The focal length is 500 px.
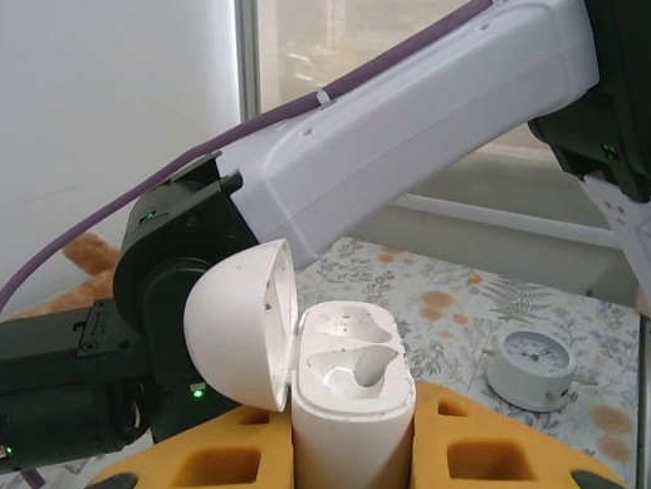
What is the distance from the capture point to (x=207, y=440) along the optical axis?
7.3cm

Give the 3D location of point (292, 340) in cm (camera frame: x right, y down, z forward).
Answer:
(-0.6, 1.8, 9.3)

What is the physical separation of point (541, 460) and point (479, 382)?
1.657 feet

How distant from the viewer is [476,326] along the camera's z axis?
0.635m

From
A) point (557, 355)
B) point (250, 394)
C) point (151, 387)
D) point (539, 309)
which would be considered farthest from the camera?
point (539, 309)

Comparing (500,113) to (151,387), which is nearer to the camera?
(500,113)

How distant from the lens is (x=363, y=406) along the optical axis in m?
0.073

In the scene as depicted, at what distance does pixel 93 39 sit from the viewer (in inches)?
28.17

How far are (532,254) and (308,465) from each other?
85.6 cm

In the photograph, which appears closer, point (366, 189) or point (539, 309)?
point (366, 189)

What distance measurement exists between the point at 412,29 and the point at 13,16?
1.876 ft

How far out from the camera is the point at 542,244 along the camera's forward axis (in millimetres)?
828

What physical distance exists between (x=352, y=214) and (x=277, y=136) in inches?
1.94

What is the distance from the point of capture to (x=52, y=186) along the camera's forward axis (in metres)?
0.721

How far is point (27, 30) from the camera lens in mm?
638

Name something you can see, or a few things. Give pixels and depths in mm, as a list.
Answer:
- white case (353, 365): 86 mm

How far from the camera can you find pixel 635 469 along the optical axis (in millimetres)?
430

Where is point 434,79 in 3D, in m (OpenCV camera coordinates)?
(0.048, -0.073, 0.215)
